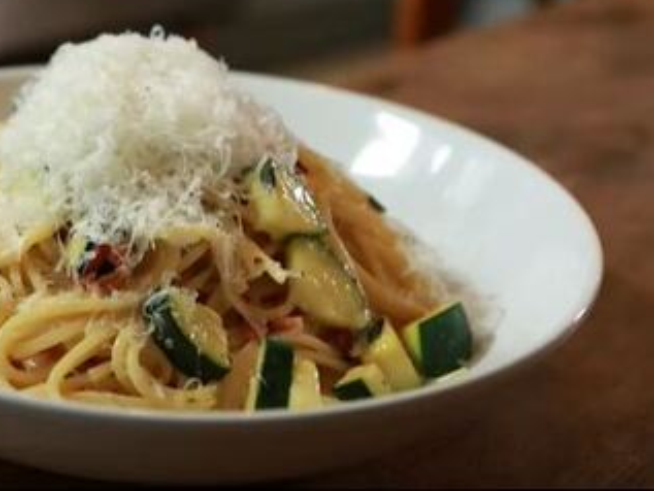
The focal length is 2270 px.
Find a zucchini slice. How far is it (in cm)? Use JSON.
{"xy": [327, 283], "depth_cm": 67.6}
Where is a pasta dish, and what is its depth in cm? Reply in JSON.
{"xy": [145, 250], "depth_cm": 66.4}
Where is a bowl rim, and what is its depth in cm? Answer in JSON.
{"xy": [95, 411], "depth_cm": 57.1}
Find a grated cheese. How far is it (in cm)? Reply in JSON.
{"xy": [135, 137], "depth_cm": 67.9}
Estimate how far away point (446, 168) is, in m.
0.782
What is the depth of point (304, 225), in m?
0.676
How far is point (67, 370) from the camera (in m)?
0.652
